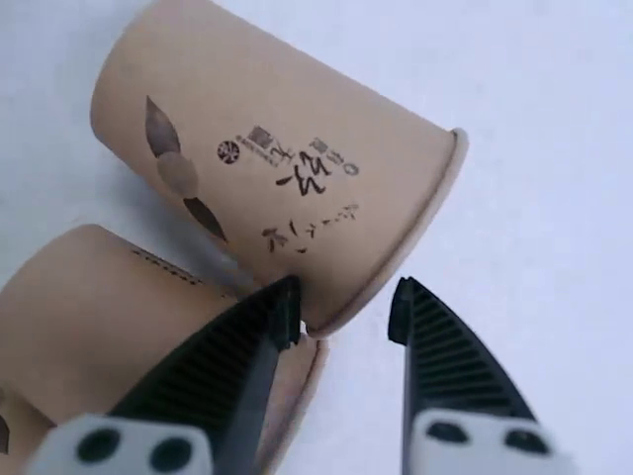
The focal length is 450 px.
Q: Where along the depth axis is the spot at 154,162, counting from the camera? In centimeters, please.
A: 13.3 cm.
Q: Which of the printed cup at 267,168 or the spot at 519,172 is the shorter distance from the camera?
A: The printed cup at 267,168.
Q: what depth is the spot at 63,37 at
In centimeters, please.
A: 15.0 cm.
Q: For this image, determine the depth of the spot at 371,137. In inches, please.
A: 4.6 in.
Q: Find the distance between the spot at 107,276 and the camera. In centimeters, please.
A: 12.8 cm.
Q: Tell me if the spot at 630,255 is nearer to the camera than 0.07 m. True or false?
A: False.
